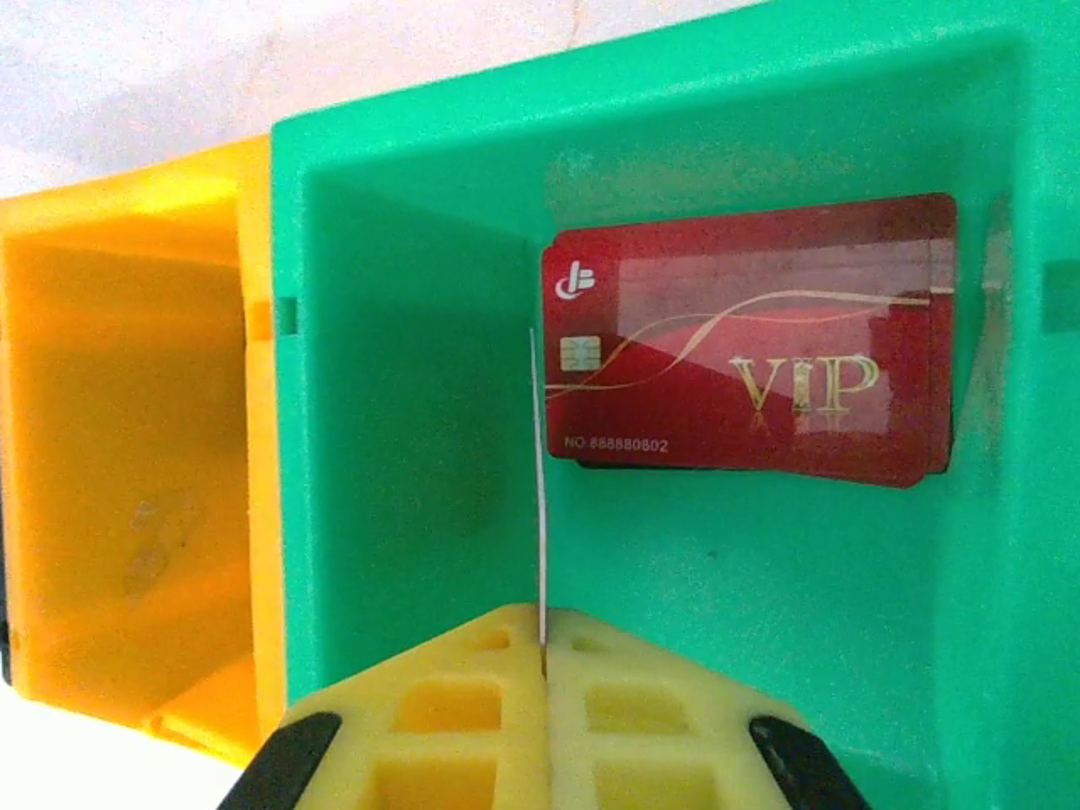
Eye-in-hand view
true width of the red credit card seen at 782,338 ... 5.5 centimeters
